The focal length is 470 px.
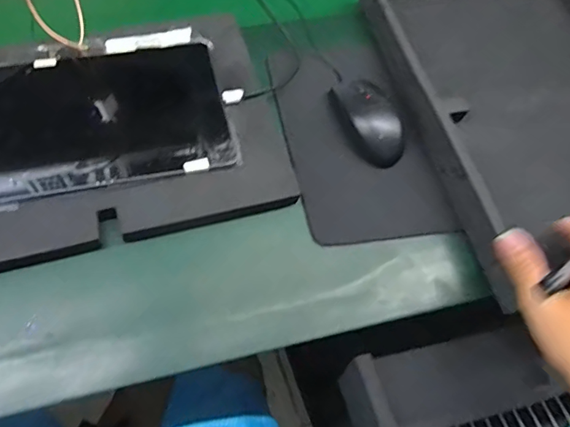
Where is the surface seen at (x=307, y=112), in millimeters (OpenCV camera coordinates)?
(25, -125, 570)

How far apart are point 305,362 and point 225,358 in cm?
54.5

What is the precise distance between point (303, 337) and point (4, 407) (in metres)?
0.263

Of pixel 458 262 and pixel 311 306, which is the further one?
pixel 458 262

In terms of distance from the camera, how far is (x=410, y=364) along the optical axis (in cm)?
65.1

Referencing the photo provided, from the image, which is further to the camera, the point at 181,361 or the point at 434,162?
the point at 434,162

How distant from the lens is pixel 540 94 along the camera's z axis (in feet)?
1.992

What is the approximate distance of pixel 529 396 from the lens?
1.915ft

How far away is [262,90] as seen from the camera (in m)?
0.521

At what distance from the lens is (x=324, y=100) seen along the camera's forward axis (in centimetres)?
56.6

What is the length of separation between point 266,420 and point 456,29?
55.9 centimetres

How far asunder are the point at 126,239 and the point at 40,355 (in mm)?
124

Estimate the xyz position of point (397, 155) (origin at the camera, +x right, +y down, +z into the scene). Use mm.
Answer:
(119, -67, 540)

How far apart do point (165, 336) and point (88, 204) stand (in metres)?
0.142

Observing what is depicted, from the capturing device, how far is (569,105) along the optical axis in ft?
1.999

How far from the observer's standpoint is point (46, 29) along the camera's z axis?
0.477 m

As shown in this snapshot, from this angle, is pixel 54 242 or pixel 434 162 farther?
pixel 434 162

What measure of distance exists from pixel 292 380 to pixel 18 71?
74.1 cm

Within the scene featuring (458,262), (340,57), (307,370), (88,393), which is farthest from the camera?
(307,370)

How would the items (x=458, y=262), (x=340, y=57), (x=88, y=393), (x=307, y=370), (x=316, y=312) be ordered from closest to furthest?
1. (x=88, y=393)
2. (x=316, y=312)
3. (x=458, y=262)
4. (x=340, y=57)
5. (x=307, y=370)

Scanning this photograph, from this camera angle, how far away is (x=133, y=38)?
1.685 feet

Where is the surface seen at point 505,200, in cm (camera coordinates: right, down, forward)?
(22.5, -1.9, 54.2)

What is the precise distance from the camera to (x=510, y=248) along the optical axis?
454 millimetres
